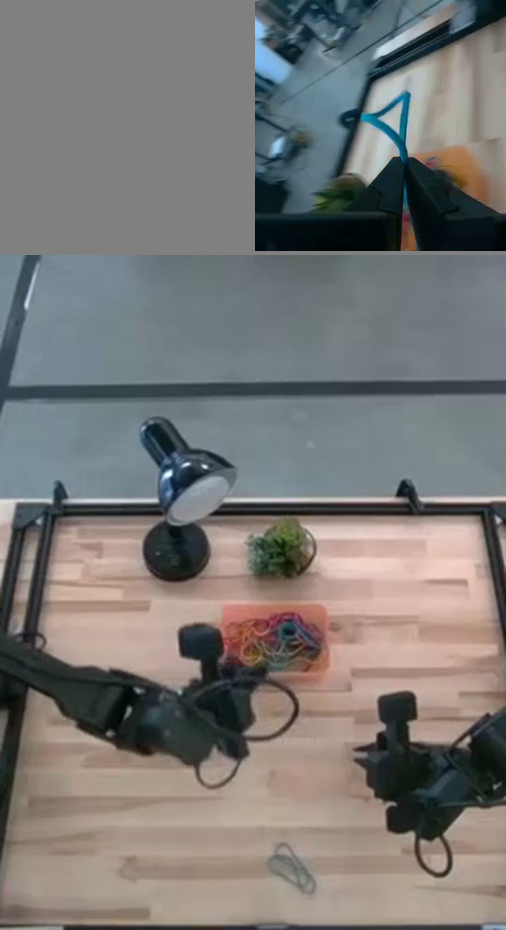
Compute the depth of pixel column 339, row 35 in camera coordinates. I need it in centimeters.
400cm.

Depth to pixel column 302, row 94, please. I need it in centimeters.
414cm.

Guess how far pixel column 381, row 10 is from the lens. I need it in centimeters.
361cm.

